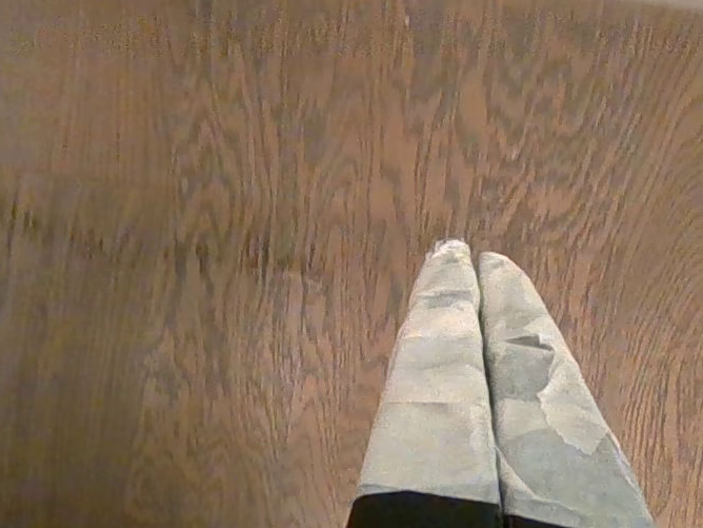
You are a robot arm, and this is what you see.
- Range to the spot at (375, 121)?
- 608 millimeters
- I want to know how far the spot at (149, 523) is from the camera.
- 607 millimeters
- Would you say the spot at (283, 417) lies more than 300 millimeters from where the camera is? (Y/N)
- Y
- What's the range from the camera to the spot at (448, 140)?
- 604 millimeters
- Is the spot at (277, 24) nearer than 400 millimeters to the camera or not? (Y/N)
- N
